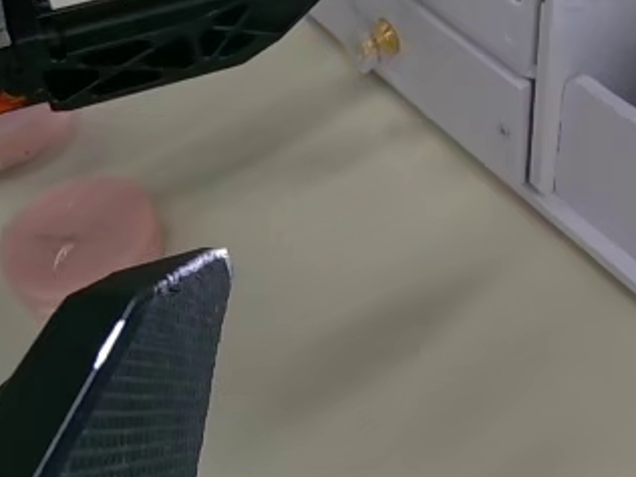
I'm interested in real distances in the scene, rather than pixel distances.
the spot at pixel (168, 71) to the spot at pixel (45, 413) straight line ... 165 mm
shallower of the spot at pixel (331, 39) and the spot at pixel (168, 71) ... The spot at pixel (168, 71)
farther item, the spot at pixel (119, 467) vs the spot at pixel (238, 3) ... The spot at pixel (238, 3)
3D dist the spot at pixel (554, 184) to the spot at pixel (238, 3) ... 120 mm
